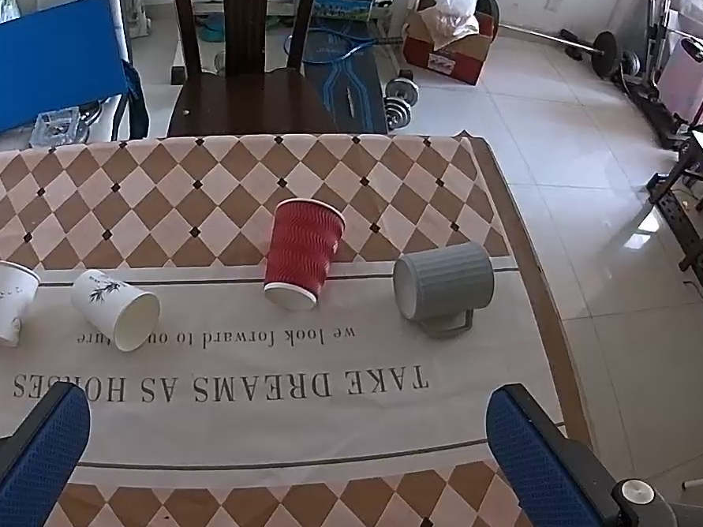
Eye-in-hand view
Would sliding the grey mug rightward in the image start closing the horizontal gap to the red cup?
Answer: no
Suppose a light puff of air blows the red cup slightly toward the camera's right. Do the red cup and the grey mug end up closer together or further apart?
Answer: closer together
